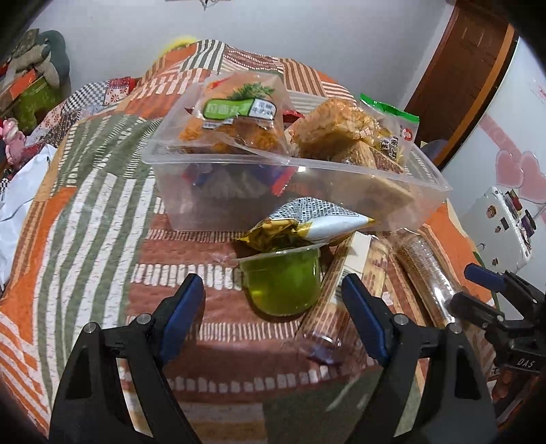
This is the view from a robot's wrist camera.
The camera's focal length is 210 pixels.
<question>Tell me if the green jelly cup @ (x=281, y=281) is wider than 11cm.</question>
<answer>No.</answer>
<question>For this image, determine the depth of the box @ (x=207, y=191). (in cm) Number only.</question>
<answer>12</answer>
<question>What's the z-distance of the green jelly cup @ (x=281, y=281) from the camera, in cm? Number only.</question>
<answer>11</answer>
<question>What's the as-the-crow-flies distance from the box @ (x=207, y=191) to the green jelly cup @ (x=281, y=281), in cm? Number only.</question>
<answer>7</answer>
